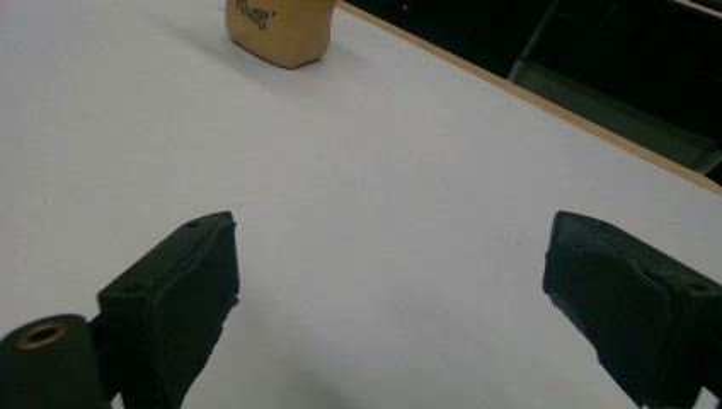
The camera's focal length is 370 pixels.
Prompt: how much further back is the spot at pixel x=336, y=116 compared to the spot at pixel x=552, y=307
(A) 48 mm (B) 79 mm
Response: (B)

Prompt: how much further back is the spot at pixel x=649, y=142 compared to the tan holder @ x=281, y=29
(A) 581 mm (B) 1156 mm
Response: (B)

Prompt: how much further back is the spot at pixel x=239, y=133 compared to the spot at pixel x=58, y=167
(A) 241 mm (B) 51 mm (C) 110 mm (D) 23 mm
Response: (B)

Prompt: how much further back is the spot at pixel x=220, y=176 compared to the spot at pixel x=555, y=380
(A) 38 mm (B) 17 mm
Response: (A)

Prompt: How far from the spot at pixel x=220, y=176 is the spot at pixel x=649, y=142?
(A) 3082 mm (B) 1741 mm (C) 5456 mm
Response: (B)

